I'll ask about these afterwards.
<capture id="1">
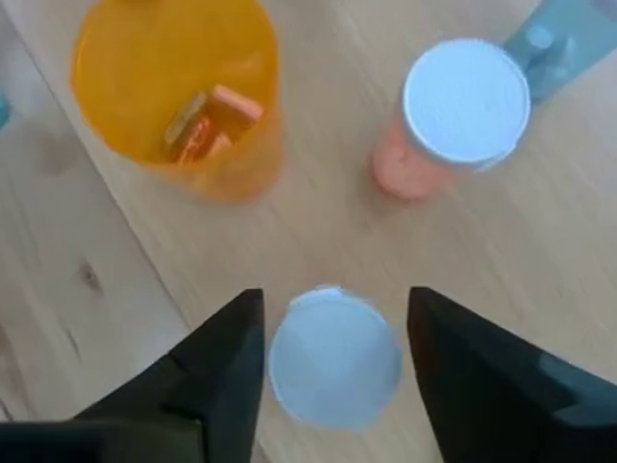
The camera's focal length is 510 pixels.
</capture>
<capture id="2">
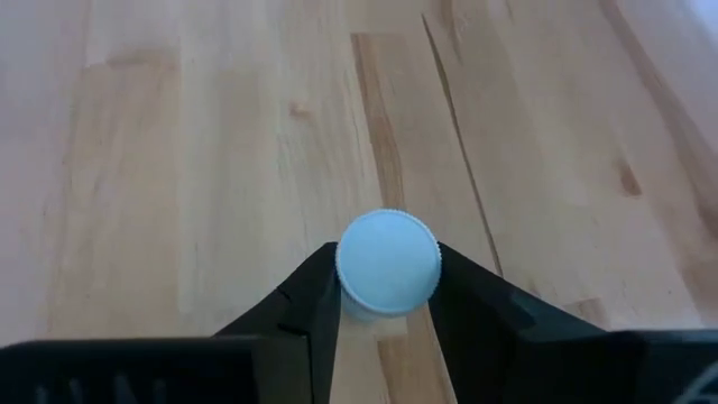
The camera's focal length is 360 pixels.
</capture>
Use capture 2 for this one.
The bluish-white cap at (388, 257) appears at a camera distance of 0.088 m.
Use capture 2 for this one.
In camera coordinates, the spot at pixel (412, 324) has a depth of 0.145 m.
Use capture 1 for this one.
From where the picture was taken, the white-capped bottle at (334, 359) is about 0.095 m away.
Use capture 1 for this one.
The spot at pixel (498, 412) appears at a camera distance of 0.070 m.
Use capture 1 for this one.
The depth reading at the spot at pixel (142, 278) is 0.306 m.
